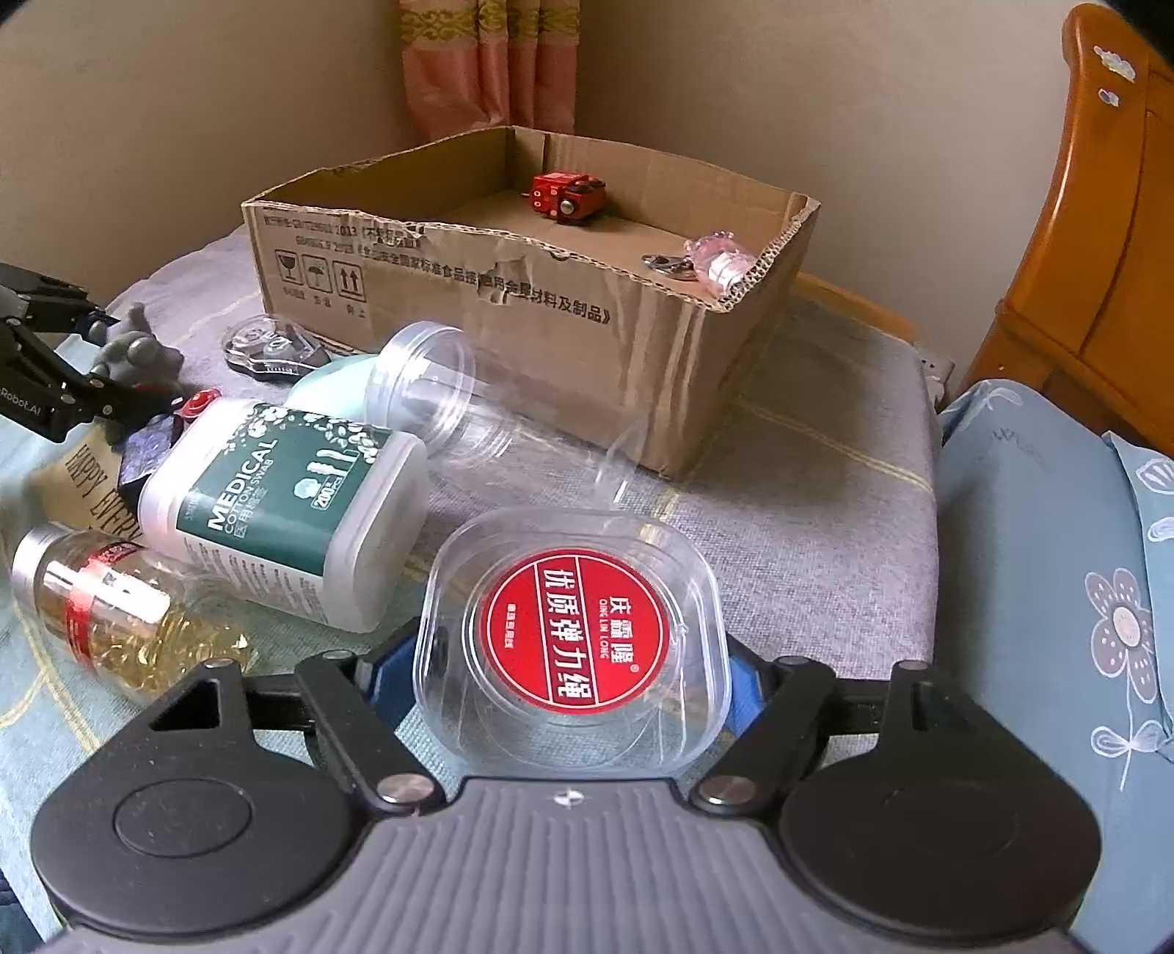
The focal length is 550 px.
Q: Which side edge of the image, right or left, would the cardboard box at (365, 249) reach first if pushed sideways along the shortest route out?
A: left
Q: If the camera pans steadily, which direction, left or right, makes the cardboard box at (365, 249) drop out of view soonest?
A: right
